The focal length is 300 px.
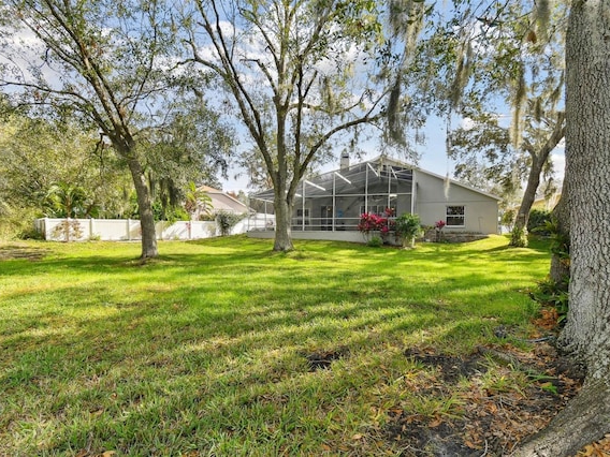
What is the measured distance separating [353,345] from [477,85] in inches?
327

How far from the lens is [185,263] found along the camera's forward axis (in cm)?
896

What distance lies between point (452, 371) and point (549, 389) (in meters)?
0.61

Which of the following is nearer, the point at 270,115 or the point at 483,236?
the point at 270,115

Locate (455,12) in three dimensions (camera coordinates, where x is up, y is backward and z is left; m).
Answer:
(3.79, -5.24, -2.65)

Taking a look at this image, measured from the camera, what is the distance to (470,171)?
17.5 m

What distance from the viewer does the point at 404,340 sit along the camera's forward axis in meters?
2.98

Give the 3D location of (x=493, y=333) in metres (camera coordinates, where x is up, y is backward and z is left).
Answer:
(-1.09, -3.11, -1.97)

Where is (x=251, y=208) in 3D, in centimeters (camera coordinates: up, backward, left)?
(153, -2370, 408)

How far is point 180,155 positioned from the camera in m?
8.56

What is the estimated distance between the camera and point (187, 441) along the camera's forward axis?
5.59ft

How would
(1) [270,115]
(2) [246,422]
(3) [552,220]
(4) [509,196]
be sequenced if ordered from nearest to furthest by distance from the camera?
(2) [246,422], (3) [552,220], (1) [270,115], (4) [509,196]

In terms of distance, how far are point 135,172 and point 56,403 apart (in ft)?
25.4

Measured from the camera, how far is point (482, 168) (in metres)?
16.7

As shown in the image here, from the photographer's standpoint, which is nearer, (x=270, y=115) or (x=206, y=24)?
(x=206, y=24)

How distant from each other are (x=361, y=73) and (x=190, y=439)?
1005 cm

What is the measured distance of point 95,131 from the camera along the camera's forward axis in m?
9.31

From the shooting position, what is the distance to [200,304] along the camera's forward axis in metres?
4.41

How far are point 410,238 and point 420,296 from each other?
9161 millimetres

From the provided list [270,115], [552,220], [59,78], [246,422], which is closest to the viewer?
[246,422]

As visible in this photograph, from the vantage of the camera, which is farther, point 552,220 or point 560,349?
point 552,220

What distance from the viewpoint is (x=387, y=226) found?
46.9ft

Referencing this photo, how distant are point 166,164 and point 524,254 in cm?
1245
